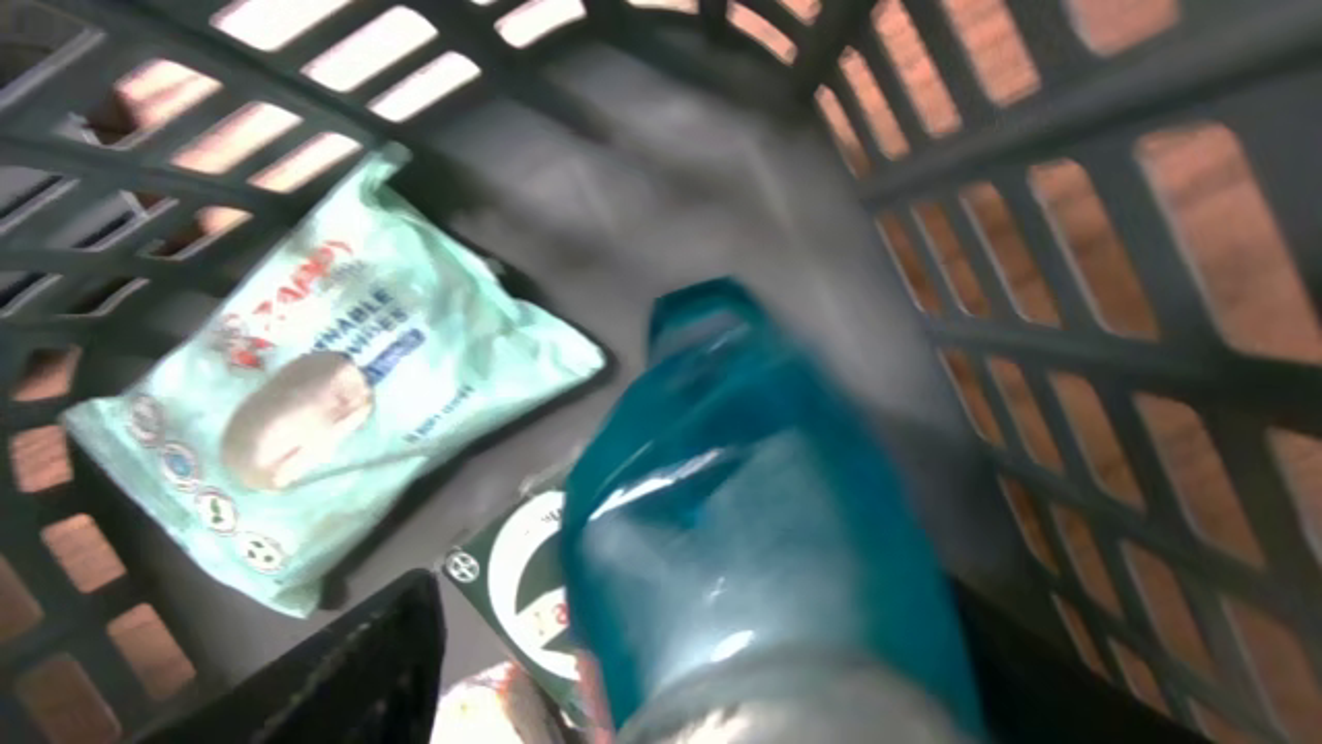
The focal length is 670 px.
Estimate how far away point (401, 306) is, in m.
0.167
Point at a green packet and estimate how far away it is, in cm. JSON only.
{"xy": [368, 354], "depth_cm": 16.6}
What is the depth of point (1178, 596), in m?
0.116
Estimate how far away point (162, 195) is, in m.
0.144
